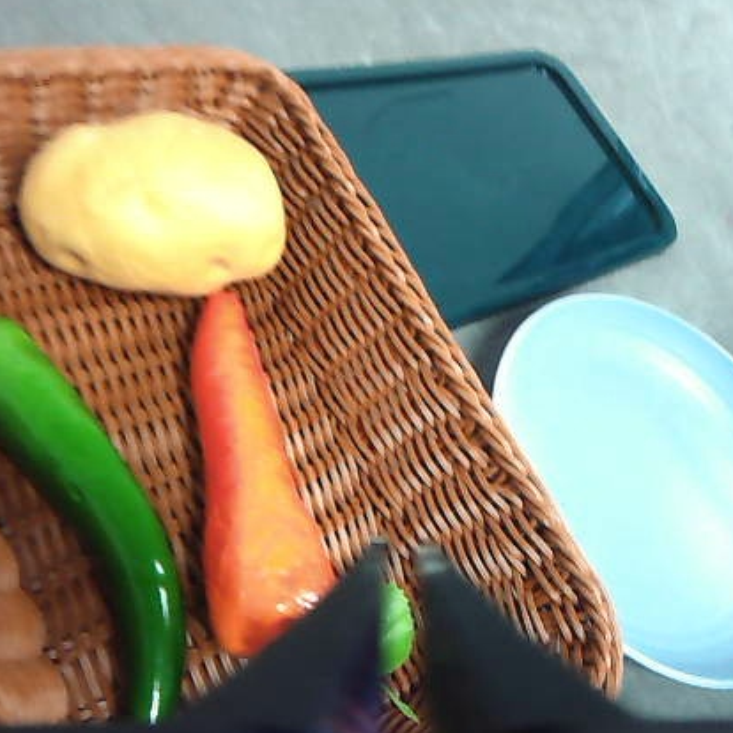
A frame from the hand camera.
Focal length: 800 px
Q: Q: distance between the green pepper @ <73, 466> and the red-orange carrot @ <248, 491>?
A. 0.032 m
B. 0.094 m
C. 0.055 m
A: C
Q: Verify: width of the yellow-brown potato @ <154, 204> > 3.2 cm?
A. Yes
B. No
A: A
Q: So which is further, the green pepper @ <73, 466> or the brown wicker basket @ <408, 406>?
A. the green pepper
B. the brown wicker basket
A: B
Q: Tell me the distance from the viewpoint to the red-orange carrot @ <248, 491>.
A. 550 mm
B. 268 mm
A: B
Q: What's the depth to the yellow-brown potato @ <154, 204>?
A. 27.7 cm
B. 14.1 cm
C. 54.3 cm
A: A
